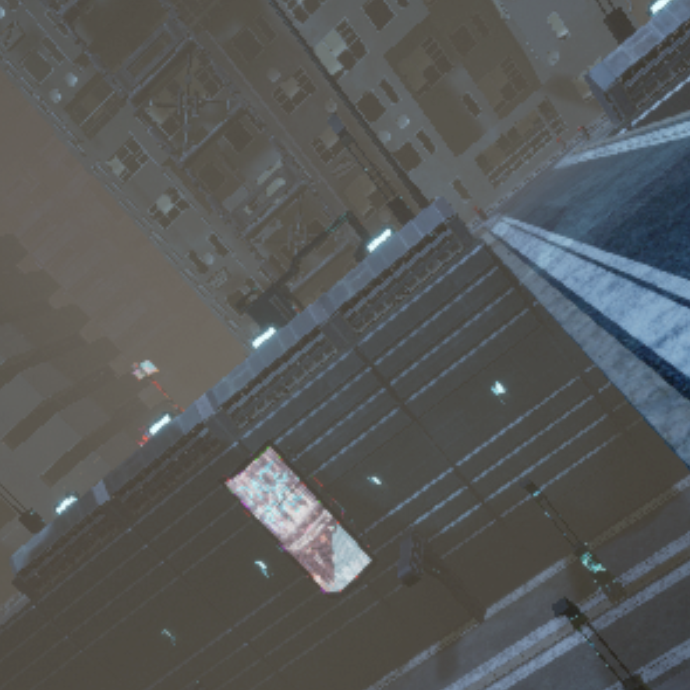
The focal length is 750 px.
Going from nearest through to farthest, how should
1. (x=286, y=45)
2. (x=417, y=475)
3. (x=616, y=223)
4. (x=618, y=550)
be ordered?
1. (x=616, y=223)
2. (x=618, y=550)
3. (x=417, y=475)
4. (x=286, y=45)

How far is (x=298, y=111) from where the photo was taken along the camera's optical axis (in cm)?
4103

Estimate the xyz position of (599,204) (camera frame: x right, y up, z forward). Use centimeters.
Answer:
(487, 256, 1432)

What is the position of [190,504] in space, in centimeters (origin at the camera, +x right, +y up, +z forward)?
(-611, -658, 3029)

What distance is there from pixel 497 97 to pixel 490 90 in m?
0.54

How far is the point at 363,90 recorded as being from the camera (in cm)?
4044

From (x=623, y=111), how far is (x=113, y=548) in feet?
83.7

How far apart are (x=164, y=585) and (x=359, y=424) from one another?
11.1 metres

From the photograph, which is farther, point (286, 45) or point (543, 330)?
point (286, 45)

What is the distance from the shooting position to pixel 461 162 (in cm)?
4038

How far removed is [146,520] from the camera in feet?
101

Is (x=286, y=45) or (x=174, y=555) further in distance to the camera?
(x=286, y=45)

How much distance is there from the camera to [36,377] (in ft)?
153

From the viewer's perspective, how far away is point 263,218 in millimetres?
39649

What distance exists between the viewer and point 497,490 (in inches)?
1131

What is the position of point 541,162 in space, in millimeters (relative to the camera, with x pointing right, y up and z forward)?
(10278, 9062, 39605)

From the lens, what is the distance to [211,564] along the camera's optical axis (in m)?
30.7

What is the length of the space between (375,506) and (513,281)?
10.3 m

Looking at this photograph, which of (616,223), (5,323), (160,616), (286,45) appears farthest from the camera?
(5,323)

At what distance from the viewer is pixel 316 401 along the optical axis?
28.8 metres

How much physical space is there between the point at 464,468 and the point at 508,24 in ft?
80.5

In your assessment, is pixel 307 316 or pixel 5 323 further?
pixel 5 323

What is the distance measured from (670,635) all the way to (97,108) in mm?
37140
